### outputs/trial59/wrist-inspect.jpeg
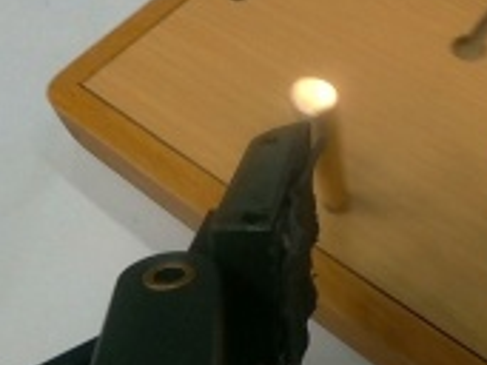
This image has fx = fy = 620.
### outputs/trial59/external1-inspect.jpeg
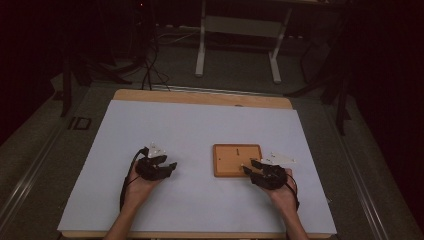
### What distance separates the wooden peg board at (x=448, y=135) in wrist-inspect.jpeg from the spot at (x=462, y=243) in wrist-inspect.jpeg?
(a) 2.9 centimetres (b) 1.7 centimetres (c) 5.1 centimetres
(a) 2.9 centimetres

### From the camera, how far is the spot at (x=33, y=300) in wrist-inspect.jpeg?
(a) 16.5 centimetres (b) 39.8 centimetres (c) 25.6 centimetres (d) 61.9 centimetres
(a) 16.5 centimetres

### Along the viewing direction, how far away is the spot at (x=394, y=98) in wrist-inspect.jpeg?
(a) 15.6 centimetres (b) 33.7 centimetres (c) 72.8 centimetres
(a) 15.6 centimetres

